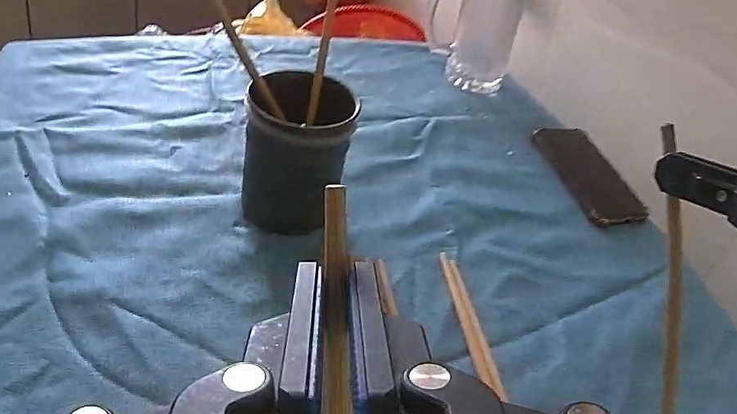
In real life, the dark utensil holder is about 0.125 m long.
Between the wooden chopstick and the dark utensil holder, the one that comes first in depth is the wooden chopstick.
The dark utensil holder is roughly 0.072 m across.
